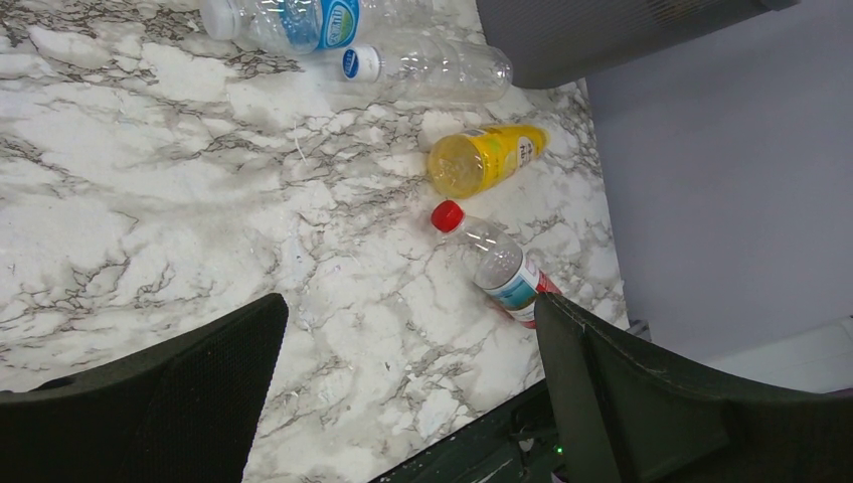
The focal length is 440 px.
Q: Suppose the frame were flipped horizontally; would the bottle @ (505, 274) then be leftward of the white cap @ (362, 62)?
A: yes
Q: After rotating the image a quarter turn to the left, would the bottle @ (505, 274) sit above or below the white cap @ (362, 62)?
A: above
